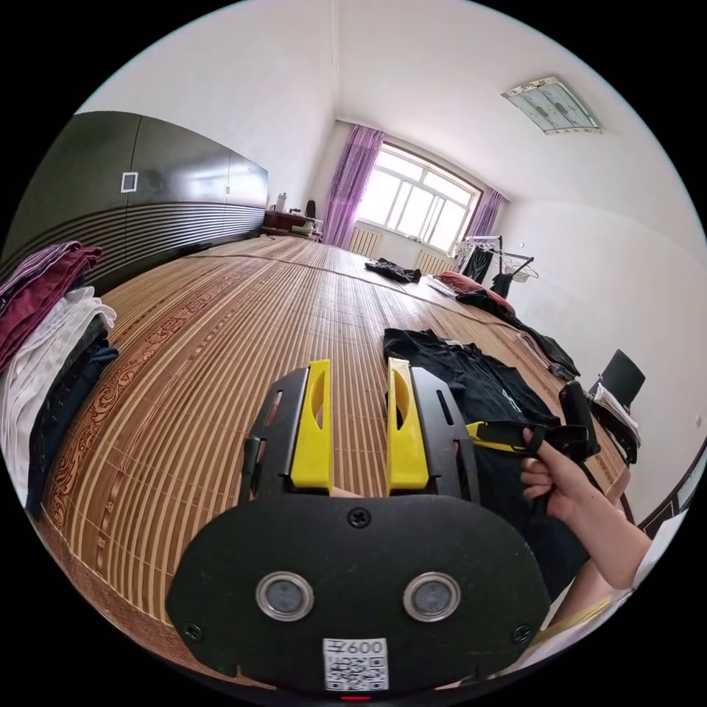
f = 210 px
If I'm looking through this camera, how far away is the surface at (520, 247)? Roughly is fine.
Maybe 4.02 m.
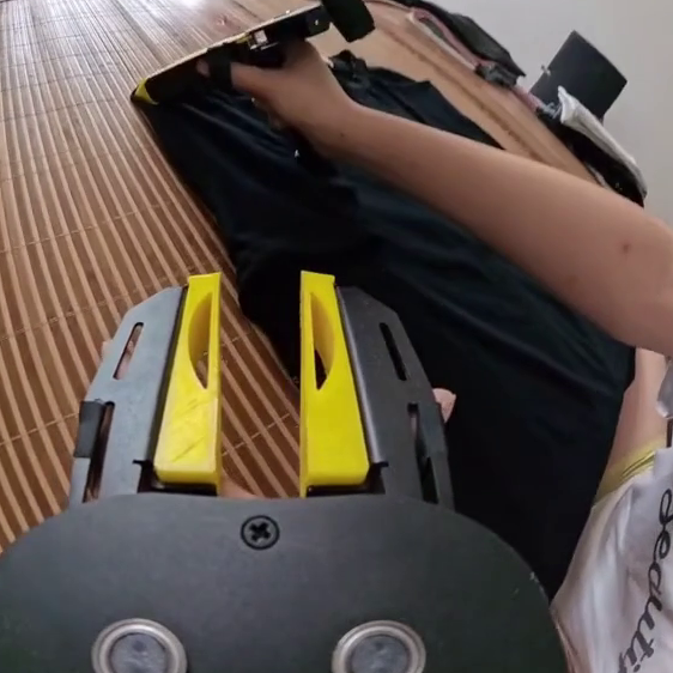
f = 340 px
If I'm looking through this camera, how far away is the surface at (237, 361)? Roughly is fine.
Maybe 0.24 m.
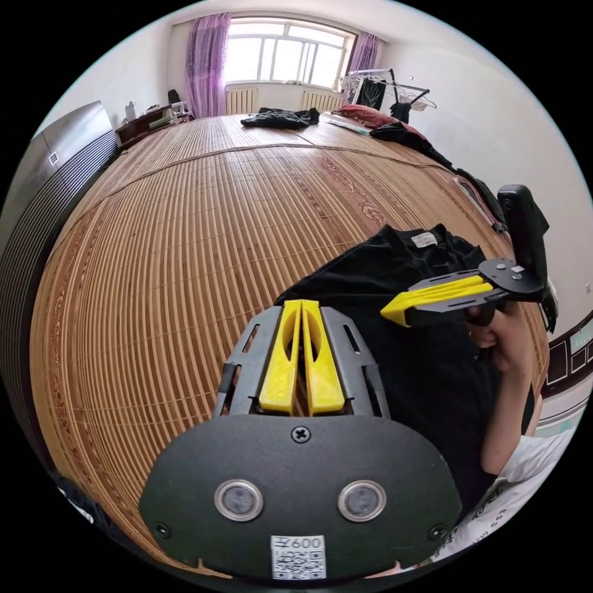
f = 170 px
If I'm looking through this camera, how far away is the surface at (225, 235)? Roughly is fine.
Maybe 0.27 m.
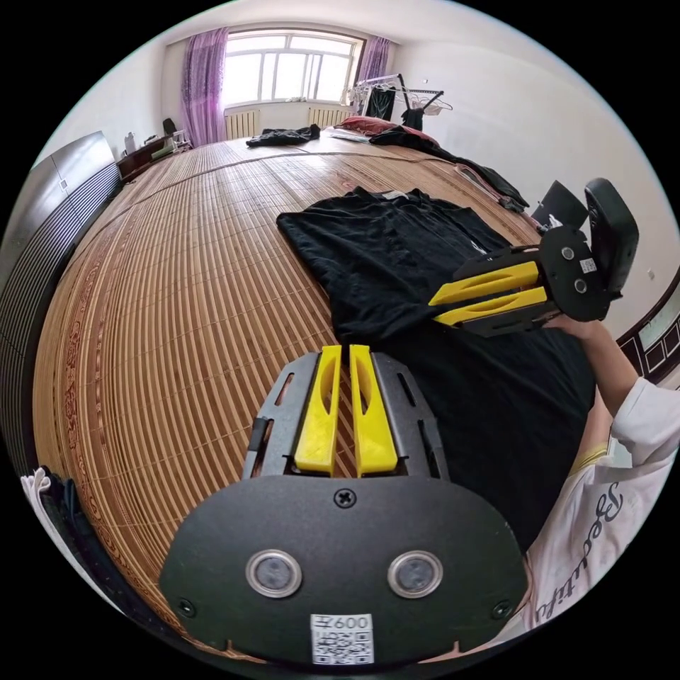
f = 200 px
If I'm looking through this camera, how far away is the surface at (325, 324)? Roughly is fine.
Maybe 0.26 m.
